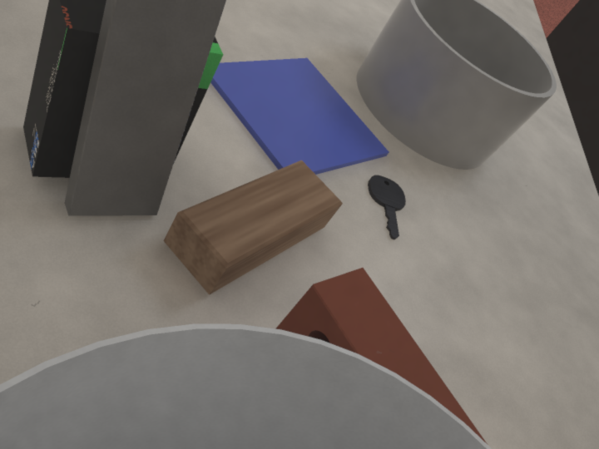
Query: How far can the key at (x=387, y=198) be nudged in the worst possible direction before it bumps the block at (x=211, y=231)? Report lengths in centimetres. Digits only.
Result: 4.8
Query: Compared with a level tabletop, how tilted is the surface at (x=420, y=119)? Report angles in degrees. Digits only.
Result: 88
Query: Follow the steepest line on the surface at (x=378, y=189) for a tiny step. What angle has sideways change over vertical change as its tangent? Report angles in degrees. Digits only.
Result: 90
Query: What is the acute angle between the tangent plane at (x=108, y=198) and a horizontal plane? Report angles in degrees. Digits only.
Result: 80
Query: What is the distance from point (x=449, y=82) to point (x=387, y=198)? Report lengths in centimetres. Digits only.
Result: 9.3
